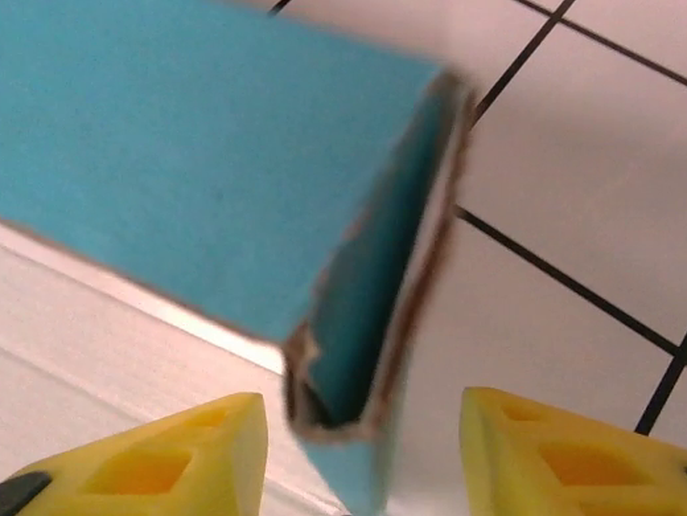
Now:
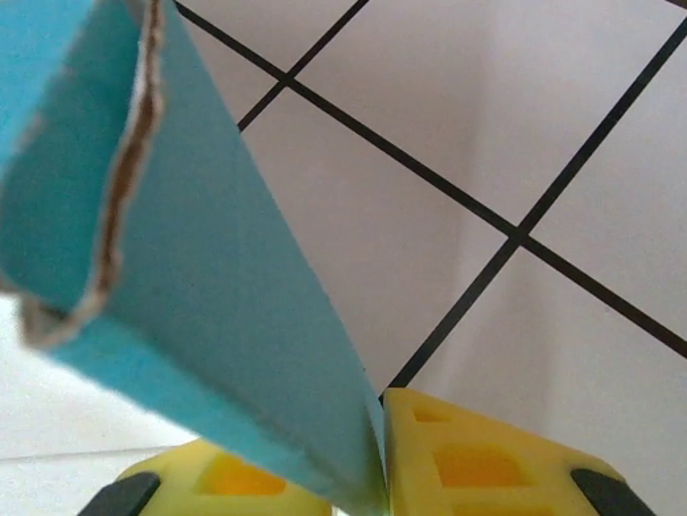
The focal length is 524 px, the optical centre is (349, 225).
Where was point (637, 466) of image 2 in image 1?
[511, 355]
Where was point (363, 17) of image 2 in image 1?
[293, 11]
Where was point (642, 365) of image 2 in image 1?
[515, 281]
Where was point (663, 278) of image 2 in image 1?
[531, 216]
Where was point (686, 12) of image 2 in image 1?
[548, 20]
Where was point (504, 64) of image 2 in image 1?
[409, 52]
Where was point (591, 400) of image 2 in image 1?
[477, 308]
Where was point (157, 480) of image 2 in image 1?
on the gripper
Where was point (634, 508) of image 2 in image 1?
on the gripper
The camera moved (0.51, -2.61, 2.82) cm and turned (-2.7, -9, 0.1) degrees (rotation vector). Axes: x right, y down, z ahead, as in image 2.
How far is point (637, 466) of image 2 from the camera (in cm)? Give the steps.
Match in image 1: (511, 355)
Lens distortion: small
With the camera's turn undone = (511, 355) rotated by (2.7, 9, -0.1) degrees = (604, 336)
Disparity in y = 336 - 466 = -130 px
Pixels from centre = 336 - 225 = 111 px
Depth = (focal length * move down - pixels from centre * move ahead) / disparity = (524 * (-2.61) - 111 * 2.82) / (-130) = (-1367.64 - 313.02) / (-130) = -1680.66 / (-130) = 12.9 cm
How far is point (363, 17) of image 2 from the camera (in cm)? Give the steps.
Match in image 1: (293, 11)
Lens distortion: small
With the camera's turn undone = (293, 11) rotated by (2.7, 9, -0.1) degrees = (375, -17)
Disparity in y = -17 - 17 = -34 px
Pixels from centre = -17 - 225 = -242 px
Depth = (focal length * move down - pixels from centre * move ahead) / disparity = (524 * (-2.61) - (-242) * 2.82) / (-34) = (-1367.64 - (-682.44)) / (-34) = -685.2 / (-34) = 20.2 cm
